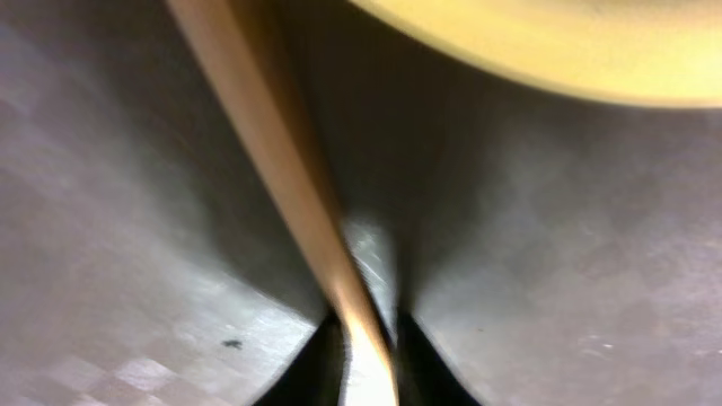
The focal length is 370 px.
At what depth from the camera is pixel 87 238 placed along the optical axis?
79 millimetres

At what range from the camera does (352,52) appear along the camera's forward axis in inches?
2.52

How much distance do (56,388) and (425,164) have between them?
0.390 ft

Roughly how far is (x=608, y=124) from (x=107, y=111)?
3.80 inches

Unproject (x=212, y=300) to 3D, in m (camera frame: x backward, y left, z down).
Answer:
(-0.089, 0.037, 0.024)

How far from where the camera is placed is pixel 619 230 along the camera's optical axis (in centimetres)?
8.6

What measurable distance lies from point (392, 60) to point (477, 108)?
1.9 cm

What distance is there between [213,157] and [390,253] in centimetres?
4.3

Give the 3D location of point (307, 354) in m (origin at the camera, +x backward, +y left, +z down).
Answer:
(-0.070, 0.011, 0.029)

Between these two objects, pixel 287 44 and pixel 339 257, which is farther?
pixel 339 257

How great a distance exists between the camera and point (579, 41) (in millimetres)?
65

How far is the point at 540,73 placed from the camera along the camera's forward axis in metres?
0.067

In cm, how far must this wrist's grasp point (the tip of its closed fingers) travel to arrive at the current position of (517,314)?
4.2

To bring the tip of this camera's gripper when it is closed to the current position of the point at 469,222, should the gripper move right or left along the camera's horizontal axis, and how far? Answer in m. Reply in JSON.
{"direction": "right", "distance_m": 0.025}

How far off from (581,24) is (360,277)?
67 mm

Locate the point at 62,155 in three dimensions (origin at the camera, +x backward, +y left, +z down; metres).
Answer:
(-0.070, 0.058, -0.009)

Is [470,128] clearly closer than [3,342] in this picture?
Yes

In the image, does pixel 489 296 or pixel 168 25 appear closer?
pixel 168 25

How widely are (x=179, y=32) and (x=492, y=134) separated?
0.060 m

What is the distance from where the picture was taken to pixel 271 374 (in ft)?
0.340

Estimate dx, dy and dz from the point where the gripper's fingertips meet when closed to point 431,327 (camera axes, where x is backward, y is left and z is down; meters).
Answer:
(-0.003, -0.019, -0.001)

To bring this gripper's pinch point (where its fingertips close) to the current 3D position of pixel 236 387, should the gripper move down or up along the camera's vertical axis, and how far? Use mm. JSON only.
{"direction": "down", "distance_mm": 19}

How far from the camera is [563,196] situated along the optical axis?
0.265 feet

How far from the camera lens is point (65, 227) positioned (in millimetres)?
78

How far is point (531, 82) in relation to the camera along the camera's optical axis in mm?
68
